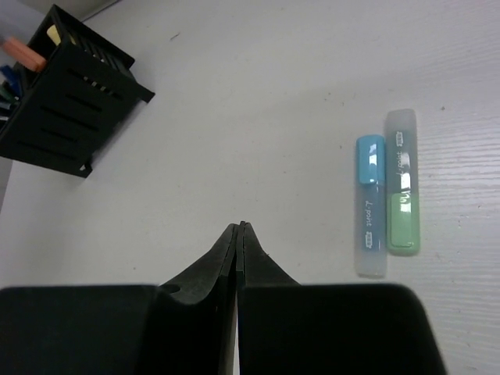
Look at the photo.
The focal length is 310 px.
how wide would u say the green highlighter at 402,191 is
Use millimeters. 23 millimeters
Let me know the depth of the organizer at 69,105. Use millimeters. 400 millimeters
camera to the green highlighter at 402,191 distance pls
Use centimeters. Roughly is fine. 24 centimeters
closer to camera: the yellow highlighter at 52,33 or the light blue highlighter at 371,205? the light blue highlighter
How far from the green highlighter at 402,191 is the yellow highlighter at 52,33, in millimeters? 455 millimeters
